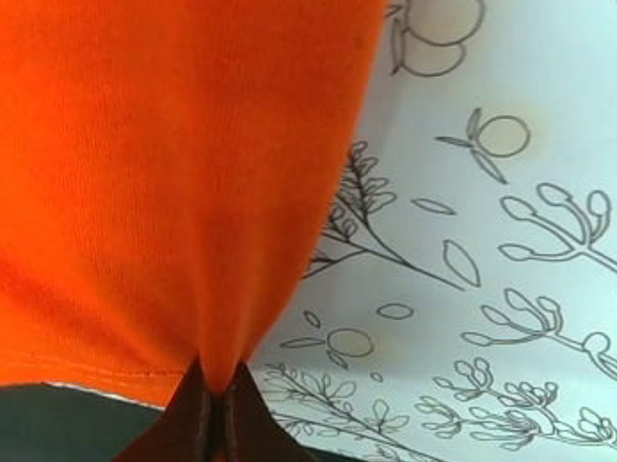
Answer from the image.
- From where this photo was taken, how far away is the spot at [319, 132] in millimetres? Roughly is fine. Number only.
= 101
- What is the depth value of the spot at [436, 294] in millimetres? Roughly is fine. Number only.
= 124
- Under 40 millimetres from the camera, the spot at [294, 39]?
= No.
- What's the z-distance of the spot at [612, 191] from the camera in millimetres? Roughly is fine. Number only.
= 104
